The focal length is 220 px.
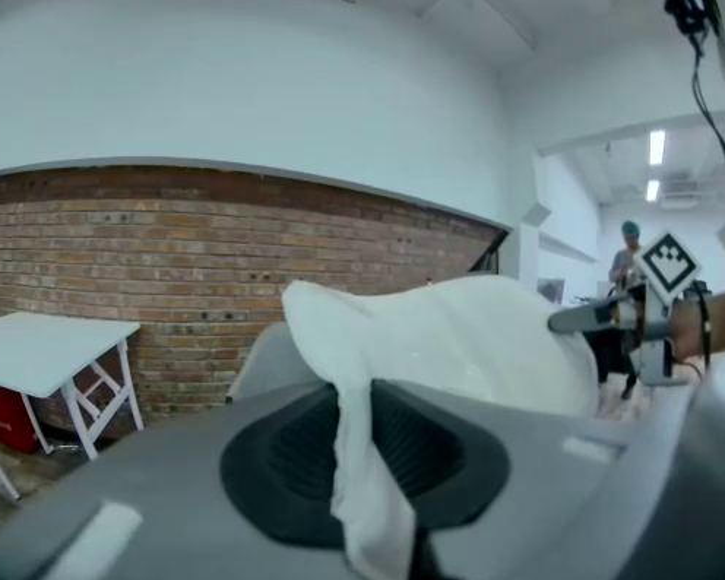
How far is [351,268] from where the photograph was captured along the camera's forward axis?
1.135m

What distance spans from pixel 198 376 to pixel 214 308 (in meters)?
0.337

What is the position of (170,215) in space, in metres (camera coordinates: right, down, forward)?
(-0.808, -0.304, 0.708)

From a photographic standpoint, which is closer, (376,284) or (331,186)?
(331,186)

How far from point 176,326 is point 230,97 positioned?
100.9 cm

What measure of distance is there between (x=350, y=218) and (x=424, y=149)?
0.610m

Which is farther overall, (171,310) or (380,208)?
(380,208)

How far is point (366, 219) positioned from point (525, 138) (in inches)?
69.28

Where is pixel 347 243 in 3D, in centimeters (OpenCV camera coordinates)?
(-7.8, -24.1, 110.7)

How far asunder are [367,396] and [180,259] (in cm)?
102.0

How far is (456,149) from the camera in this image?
1236 millimetres

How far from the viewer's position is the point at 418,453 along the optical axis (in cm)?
7.8

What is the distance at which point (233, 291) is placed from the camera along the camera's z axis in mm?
880

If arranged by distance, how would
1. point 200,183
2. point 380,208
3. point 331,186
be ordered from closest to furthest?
1. point 200,183
2. point 331,186
3. point 380,208

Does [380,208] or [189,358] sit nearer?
[189,358]

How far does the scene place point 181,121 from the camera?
556 mm

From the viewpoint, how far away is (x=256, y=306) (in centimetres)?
93.7

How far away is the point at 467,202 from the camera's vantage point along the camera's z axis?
1317 millimetres

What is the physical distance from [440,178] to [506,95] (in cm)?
160.1

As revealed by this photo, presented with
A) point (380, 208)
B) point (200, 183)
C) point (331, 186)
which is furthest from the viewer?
point (380, 208)

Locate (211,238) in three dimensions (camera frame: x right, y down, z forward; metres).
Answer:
(-0.646, -0.213, 0.807)

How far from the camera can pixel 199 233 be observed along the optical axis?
2.557 ft

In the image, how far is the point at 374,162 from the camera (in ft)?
3.188
